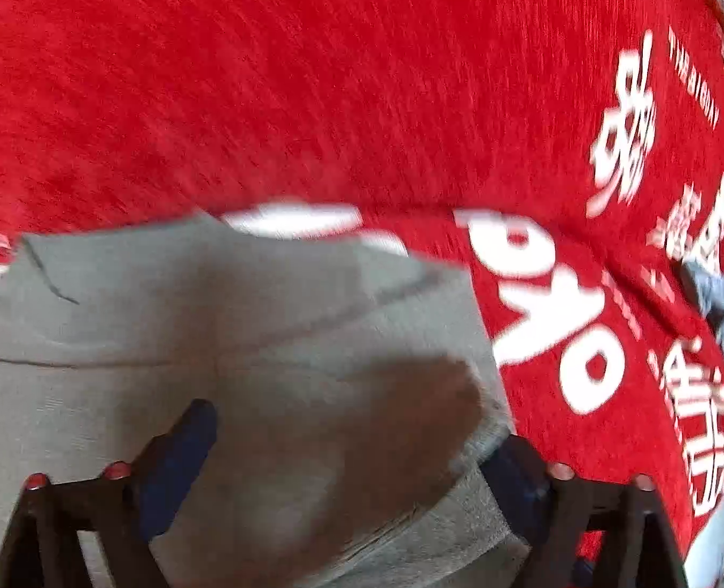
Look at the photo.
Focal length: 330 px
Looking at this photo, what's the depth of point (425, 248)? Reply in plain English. Point (425, 248) lies at roughly 23.8 cm from the camera.
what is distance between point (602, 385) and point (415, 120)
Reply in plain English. Measured point to point, point (602, 385) and point (415, 120) are 25.1 cm apart.
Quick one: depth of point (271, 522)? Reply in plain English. Point (271, 522) appears at a camera distance of 11.8 cm.
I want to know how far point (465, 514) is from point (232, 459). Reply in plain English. A string stretched from point (465, 514) to point (232, 459) would measure 11.7 cm.
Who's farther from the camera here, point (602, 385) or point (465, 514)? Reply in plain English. Given point (602, 385) and point (465, 514), the farther one from the lens is point (602, 385).
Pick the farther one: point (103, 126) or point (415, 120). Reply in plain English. When point (103, 126) and point (415, 120) are compared by camera distance, the farther is point (415, 120).
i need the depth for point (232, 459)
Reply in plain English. In this image, the depth of point (232, 459) is roughly 13.1 cm.
